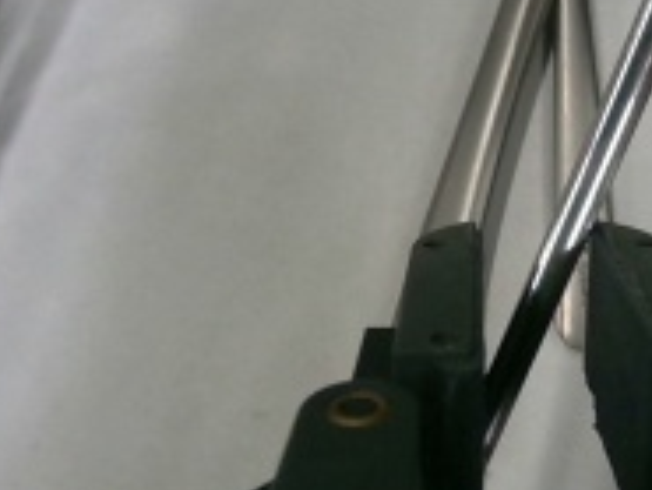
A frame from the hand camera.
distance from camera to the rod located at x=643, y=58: 8.7 centimetres.
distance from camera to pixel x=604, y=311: 9.1 centimetres.
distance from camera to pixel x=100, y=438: 17.2 centimetres.
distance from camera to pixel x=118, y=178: 19.0 centimetres.
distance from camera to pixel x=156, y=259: 18.1 centimetres.
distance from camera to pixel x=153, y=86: 19.6 centimetres.
